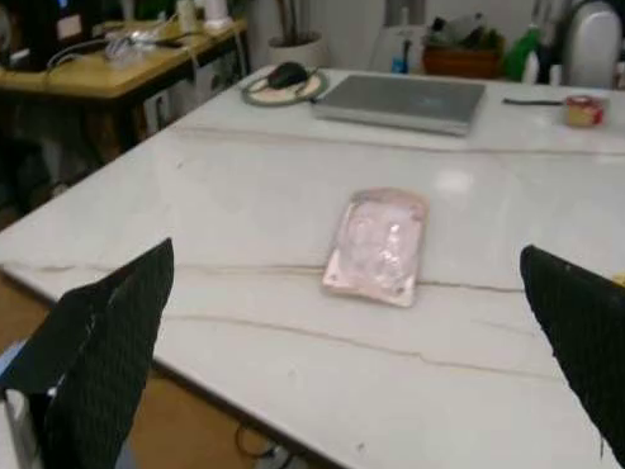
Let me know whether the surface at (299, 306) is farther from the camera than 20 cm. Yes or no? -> Yes
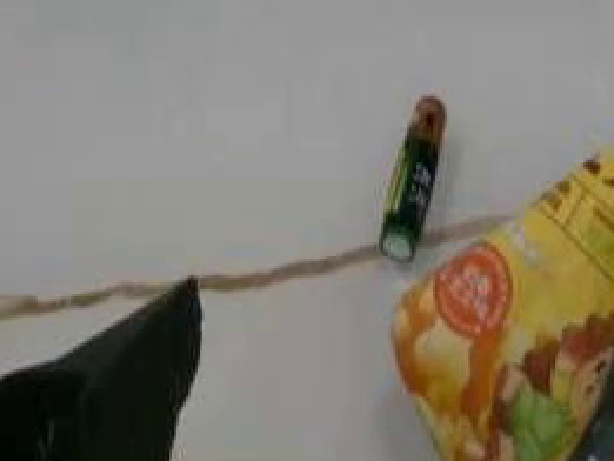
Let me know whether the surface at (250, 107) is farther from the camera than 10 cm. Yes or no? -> Yes
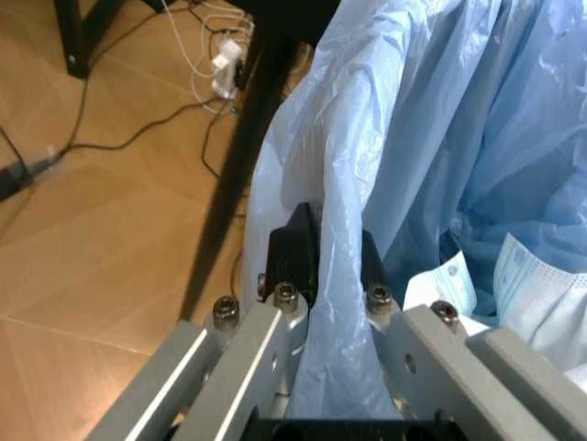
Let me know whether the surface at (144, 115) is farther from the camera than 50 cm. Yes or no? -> Yes
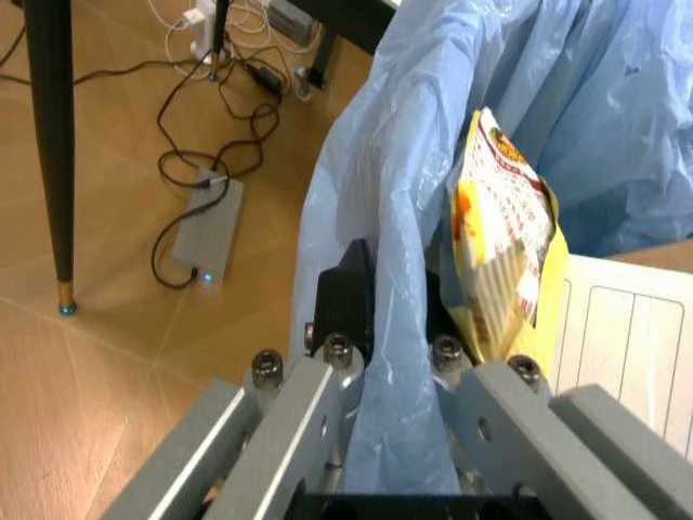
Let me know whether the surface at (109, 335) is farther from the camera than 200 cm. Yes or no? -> No
